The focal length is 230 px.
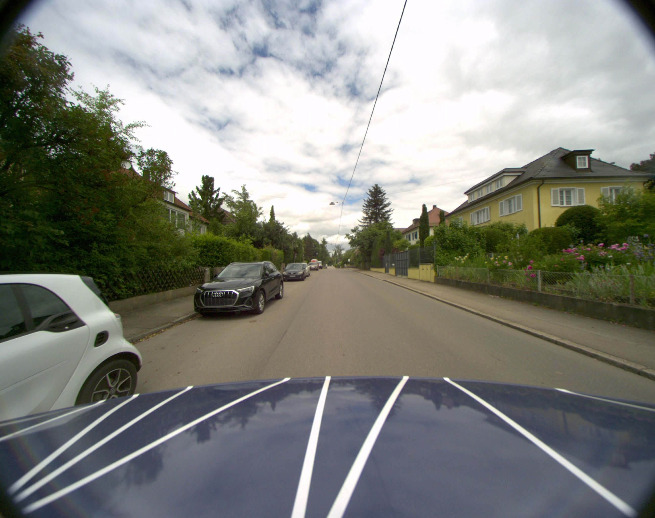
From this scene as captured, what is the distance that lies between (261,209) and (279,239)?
4452mm

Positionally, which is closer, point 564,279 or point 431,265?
point 564,279

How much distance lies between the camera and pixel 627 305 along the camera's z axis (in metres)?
4.80

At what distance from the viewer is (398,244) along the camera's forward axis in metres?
27.7

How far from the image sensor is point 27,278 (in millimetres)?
4672

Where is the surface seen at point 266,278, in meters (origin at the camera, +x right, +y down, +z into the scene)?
(-2.08, 0.55, 7.65)

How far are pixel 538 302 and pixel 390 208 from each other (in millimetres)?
47991

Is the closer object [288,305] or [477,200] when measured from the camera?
[288,305]

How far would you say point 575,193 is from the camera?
17667mm

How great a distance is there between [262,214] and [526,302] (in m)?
29.2

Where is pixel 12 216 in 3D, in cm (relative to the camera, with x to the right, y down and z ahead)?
(-623, -89, 453)

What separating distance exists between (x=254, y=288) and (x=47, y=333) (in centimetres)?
480

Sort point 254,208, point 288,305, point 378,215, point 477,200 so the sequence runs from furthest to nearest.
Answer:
point 378,215, point 254,208, point 477,200, point 288,305

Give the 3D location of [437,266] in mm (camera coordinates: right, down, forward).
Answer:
(6109, 283, 12938)

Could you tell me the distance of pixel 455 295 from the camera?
31.3 feet

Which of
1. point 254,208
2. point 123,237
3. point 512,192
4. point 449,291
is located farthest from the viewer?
point 254,208

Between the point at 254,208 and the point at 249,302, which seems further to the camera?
the point at 254,208

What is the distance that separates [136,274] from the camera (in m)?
7.50

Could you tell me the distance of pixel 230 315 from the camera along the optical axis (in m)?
6.11

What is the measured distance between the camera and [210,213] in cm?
3286

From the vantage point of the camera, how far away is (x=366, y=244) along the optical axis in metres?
32.7

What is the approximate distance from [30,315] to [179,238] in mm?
9334

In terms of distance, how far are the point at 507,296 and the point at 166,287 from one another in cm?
1194
